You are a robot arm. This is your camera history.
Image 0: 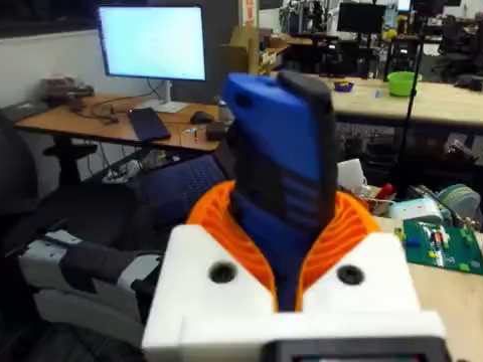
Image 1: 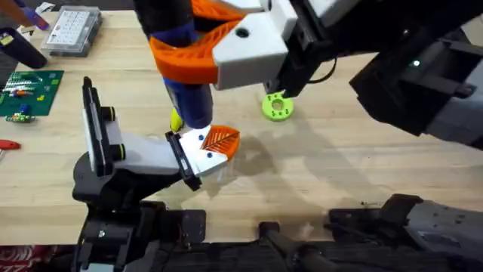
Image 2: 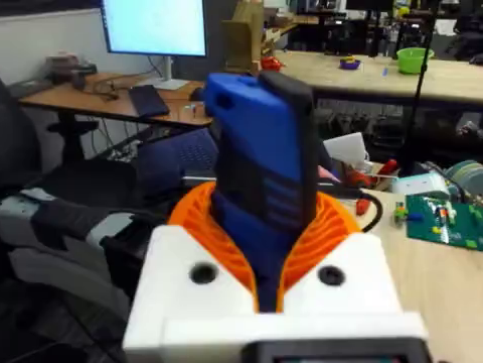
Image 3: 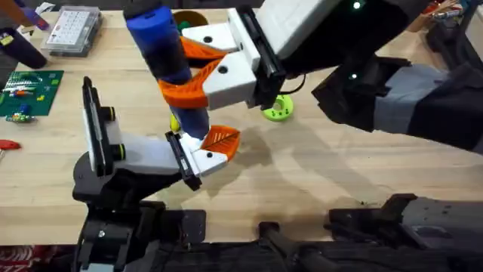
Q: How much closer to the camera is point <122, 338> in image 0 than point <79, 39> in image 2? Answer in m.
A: 2.06m
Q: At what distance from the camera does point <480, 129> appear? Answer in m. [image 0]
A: 1.86m
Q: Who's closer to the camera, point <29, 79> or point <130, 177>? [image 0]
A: point <29, 79>
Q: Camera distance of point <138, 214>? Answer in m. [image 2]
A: 0.44m
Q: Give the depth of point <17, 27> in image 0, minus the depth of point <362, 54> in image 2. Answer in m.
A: -0.48m
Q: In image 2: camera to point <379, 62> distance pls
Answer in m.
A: 2.51m
